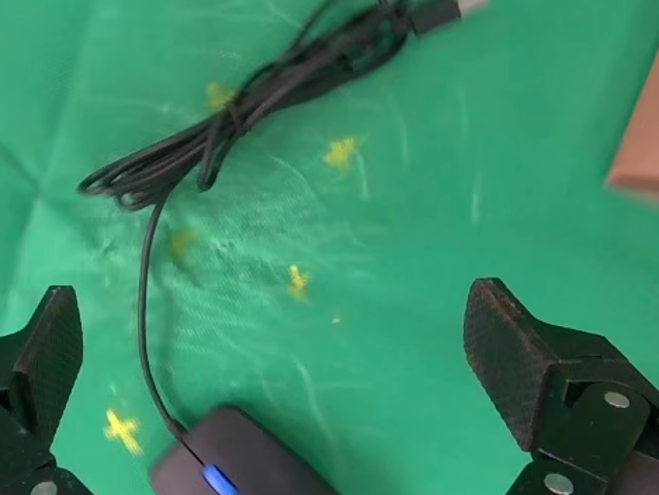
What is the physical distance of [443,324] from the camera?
0.977 feet

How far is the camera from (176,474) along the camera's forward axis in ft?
0.84

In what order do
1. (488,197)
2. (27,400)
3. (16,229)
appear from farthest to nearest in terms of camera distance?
1. (488,197)
2. (16,229)
3. (27,400)

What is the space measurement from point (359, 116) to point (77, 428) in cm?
17.5

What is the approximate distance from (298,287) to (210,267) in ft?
0.13

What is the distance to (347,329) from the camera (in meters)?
0.28

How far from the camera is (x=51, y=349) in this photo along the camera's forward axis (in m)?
0.12

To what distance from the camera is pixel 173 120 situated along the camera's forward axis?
0.23 metres

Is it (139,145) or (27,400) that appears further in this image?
(139,145)

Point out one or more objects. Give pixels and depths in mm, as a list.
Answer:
- mouse (250, 481): 268 mm

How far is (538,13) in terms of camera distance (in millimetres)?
285

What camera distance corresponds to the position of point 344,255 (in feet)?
0.89

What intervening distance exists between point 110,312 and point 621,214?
0.817 ft

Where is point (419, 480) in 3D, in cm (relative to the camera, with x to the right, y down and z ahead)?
(4.4, 11.6, 31.0)

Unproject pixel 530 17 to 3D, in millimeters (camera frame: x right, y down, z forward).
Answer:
(85, -99, 284)

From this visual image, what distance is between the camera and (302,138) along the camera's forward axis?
254mm

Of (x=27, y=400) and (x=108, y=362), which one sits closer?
(x=27, y=400)

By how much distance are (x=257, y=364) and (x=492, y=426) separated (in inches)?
5.18
